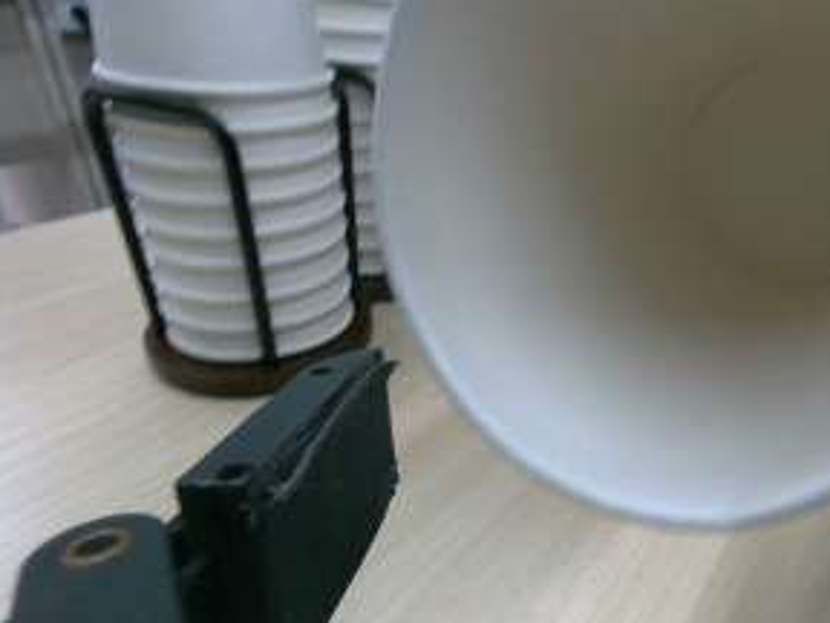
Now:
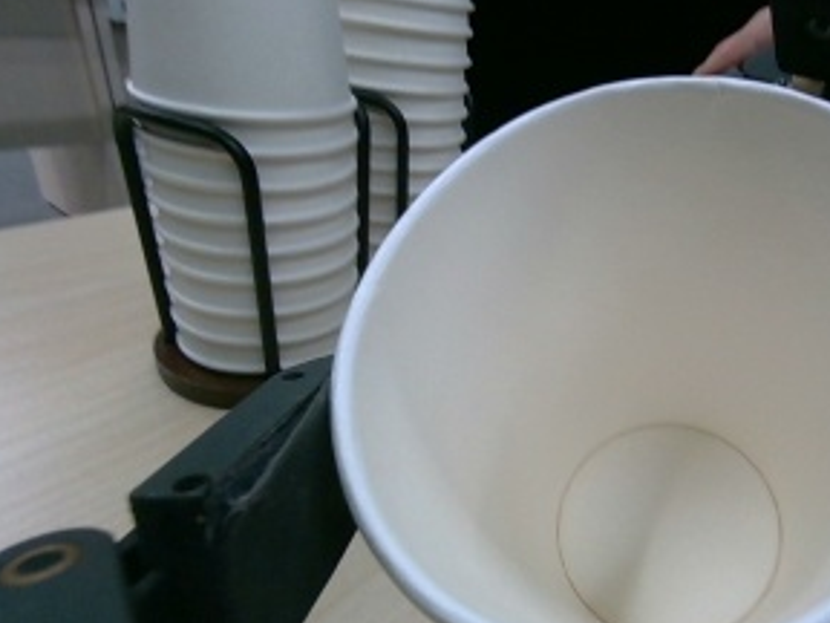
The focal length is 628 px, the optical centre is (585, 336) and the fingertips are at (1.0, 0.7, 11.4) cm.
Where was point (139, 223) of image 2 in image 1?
[119, 216]
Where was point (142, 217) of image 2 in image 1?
[122, 210]
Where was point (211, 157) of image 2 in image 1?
[190, 135]
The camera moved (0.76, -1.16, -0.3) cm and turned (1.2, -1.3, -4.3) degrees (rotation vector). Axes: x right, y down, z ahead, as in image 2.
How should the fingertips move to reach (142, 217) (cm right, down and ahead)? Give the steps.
Same point in image 1: (122, 210)
Lens distortion: small, but there's too little parallax to triangulate reliably
Depth ≈ 26.2 cm
Right of the camera ≈ -18.7 cm
Down from the camera ≈ -5.0 cm
From the fingertips = (right, down, depth) - fingertips = (-18.7, -5.0, 26.2) - (1.0, 0.7, 11.4) = (-19.7, -5.7, 14.8) cm
Would the fingertips close on that exact spot? no
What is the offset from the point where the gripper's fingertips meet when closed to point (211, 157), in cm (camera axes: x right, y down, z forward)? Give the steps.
Same point in image 1: (190, 135)
Lens distortion: small
Without the rotation = (190, 135) rotated by (-1.2, 1.3, 4.3) degrees = (227, 124)
Shift in y = 124 - 157 = -33 px
Pixels from centre = 124 - 336 = -212 px
Depth = (focal length * move down - pixels from centre * move ahead) / shift = (628 * (-1.16) - (-212) * (-0.3)) / (-33) = (-728.48 - 63.6) / (-33) = -792.08 / (-33) = 24.0 cm
Right of the camera = (x - centre x) * depth / focal length = (211 - 585) * 24.0 / 628 = -14.3 cm
Down from the camera = (y - centre y) * depth / focal length = (157 - 336) * 24.0 / 628 = -6.8 cm
From the fingertips = (right, down, depth) - fingertips = (-14.3, -6.8, 24.0) - (1.0, 0.7, 11.4) = (-15.3, -7.5, 12.6) cm
Would the fingertips close on that exact spot? no
